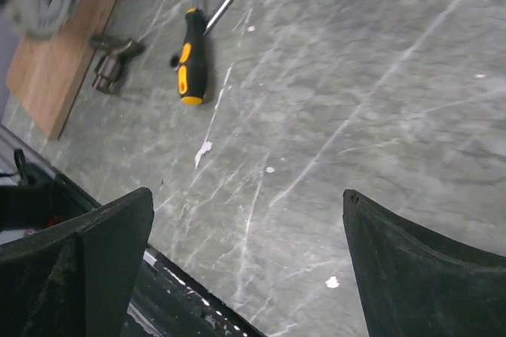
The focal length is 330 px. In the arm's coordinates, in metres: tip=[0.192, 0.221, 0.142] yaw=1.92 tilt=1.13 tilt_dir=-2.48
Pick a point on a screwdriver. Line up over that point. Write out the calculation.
Screwdriver: pixel (193, 68)
Spot straight below the gripper: (343, 201)
Error right in the picture: about -0.136 m
Error up in the picture: about 0.132 m
Picture right, in the arm's axes = (cos(yaw), sin(yaw)) = (cos(1.92), sin(1.92)) = (-0.342, 0.940)
Picture up, in the arm's axes = (-sin(yaw), cos(yaw)) = (-0.940, -0.342)
Move = error right * picture right + error up * picture up = -0.136 * (-0.342, 0.940) + 0.132 * (-0.940, -0.342) = (-0.078, -0.173) m
Goal = tip + move = (0.192, 0.221) + (-0.078, -0.173) = (0.114, 0.048) m
Length of the move = sqrt((-0.078)^2 + (-0.173)^2) = 0.190 m
Lined up already (within 0.02 m)? 0.190 >= 0.02, so no
